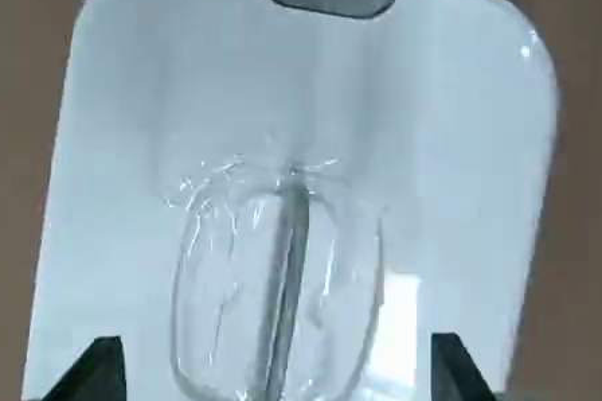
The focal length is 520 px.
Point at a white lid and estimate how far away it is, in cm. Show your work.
Position in the image: (426, 98)
Edge pixels: (48, 189), (528, 265)
Apparent span = √((528 − 48)² + (265 − 189)²) = 486 px
Actual span ≈ 24.0 cm
Depth = focal length × actual span ÷ apparent span = 520 × 24.0 ÷ 486 = 25.7 cm
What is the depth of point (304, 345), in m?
0.262
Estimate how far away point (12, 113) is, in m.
0.290
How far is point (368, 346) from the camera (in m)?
0.260
